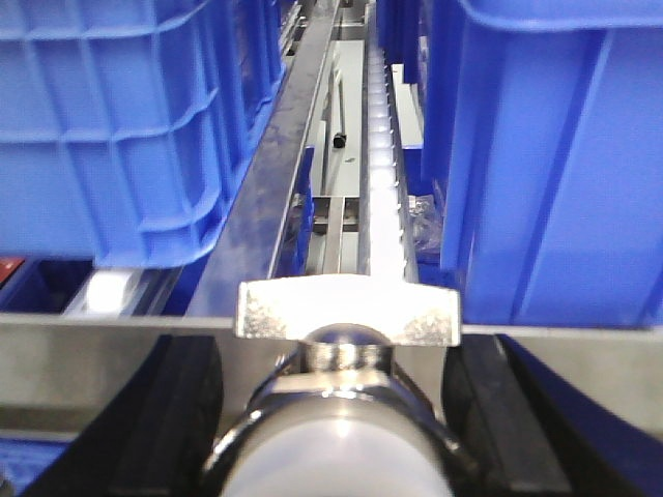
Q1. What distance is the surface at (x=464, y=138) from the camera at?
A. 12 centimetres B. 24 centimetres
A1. B

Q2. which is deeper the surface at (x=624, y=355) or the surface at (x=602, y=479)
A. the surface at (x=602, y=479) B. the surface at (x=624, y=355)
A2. B

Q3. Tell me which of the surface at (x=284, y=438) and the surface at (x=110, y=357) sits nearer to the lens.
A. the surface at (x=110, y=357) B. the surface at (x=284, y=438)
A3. B

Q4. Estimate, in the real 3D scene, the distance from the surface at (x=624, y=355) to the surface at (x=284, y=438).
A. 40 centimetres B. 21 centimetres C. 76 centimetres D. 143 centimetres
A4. B

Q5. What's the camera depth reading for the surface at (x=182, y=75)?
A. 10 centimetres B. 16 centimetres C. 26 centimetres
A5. C

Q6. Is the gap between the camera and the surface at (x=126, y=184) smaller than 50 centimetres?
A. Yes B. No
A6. A

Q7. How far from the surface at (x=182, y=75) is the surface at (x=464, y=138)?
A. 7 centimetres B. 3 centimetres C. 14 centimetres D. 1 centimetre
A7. C

